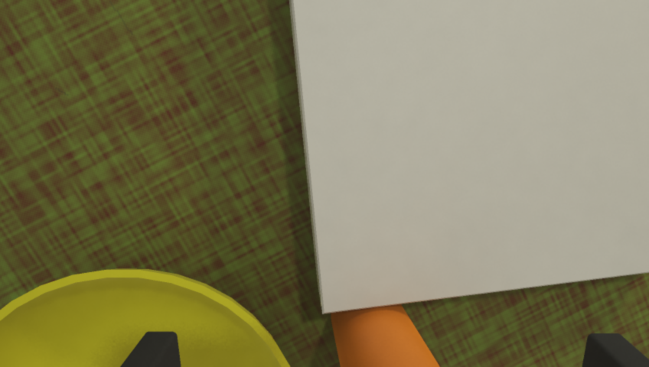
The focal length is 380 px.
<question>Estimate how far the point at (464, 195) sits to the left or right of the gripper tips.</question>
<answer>4.1 centimeters to the right, roughly.</answer>
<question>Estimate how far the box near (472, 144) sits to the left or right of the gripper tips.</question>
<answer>4.3 centimeters to the right, roughly.</answer>
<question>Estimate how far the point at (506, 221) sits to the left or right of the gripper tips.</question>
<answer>5.9 centimeters to the right, roughly.</answer>
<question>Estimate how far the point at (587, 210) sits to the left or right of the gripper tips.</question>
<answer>9.3 centimeters to the right, roughly.</answer>
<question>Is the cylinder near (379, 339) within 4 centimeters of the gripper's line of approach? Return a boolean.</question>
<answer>True</answer>
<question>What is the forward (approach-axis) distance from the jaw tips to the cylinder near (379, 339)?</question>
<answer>About 4.1 centimeters along the axis.</answer>
